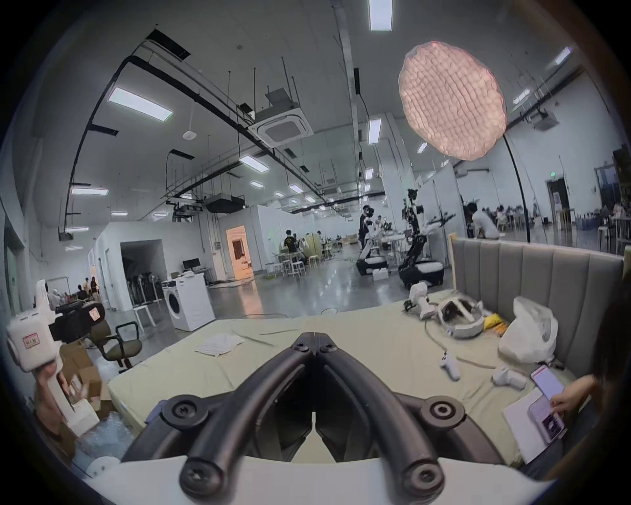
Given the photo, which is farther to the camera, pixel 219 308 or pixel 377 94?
pixel 377 94

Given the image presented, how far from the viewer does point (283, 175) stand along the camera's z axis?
8.067 meters

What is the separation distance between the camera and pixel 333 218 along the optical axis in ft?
26.560

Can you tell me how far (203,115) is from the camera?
12.402 ft

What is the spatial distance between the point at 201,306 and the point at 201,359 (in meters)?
2.194

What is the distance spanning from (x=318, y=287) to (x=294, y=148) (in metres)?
6.144

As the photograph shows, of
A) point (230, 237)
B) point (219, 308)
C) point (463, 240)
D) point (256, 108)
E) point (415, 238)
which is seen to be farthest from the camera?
point (230, 237)

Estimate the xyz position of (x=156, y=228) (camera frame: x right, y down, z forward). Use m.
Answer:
(-6.452, -0.970, 5.742)

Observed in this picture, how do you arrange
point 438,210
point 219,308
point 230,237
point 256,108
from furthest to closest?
point 230,237, point 256,108, point 219,308, point 438,210

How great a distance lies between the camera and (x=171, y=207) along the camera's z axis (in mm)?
6545

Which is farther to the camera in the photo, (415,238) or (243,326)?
(415,238)

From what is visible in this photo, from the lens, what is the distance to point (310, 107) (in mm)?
4749

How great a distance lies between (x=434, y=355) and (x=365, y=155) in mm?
8205

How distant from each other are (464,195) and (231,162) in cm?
1149.2

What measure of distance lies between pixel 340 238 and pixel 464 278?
7188 millimetres

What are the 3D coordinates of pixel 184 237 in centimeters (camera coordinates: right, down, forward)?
(-578.9, -68.0, 695.7)

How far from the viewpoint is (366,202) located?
8020 millimetres

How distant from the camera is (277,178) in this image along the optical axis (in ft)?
26.624

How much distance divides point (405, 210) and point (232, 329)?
2.779 metres

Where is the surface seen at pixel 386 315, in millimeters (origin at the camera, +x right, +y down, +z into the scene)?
(430, 375, 1034)

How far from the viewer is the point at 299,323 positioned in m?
1.176

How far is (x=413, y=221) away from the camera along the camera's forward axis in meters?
2.566
